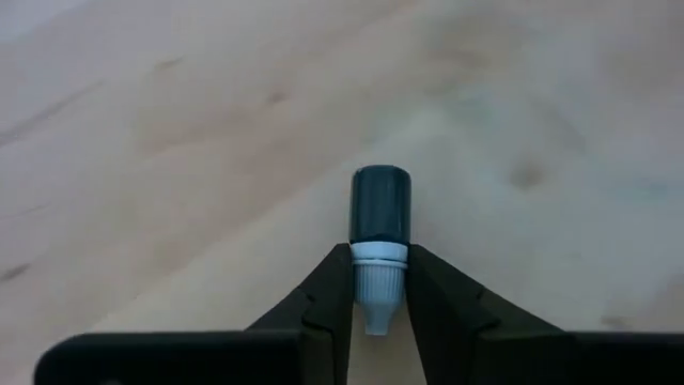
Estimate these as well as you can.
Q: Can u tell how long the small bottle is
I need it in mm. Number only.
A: 49
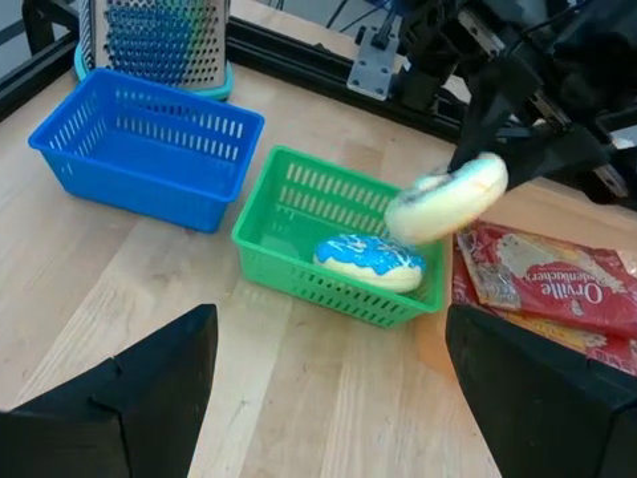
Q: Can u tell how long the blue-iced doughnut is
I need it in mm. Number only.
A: 77
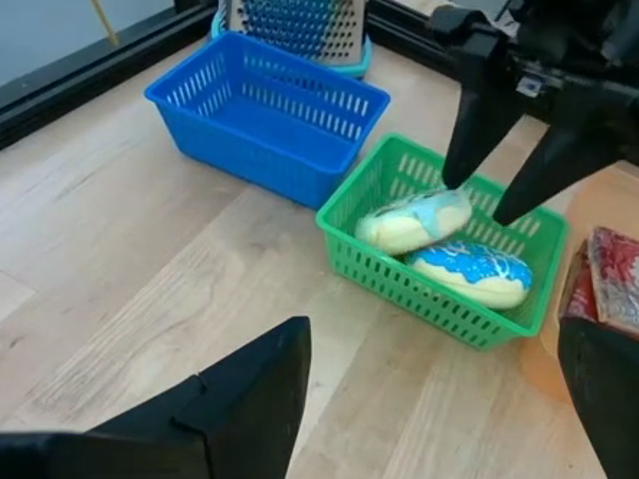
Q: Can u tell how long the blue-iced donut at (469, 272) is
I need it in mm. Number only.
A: 69
